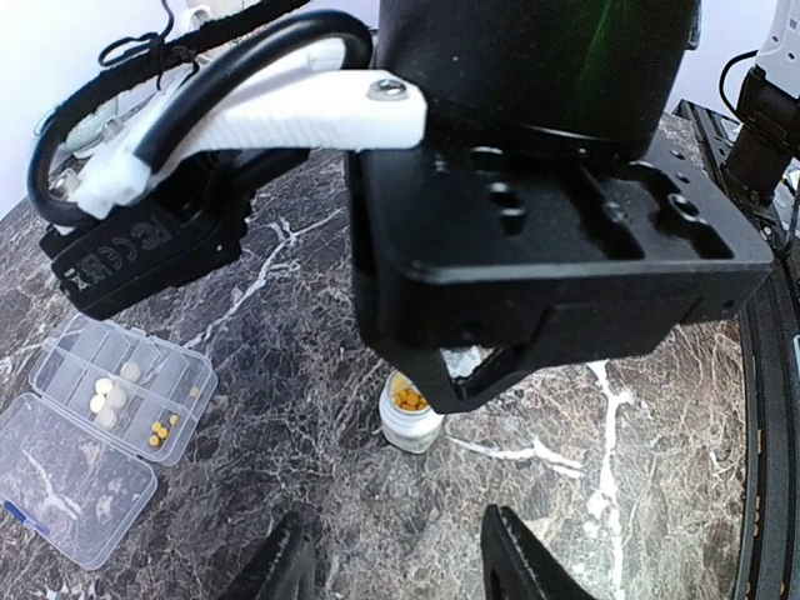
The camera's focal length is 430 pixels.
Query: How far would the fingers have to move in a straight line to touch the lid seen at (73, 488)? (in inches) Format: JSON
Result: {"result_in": 8}
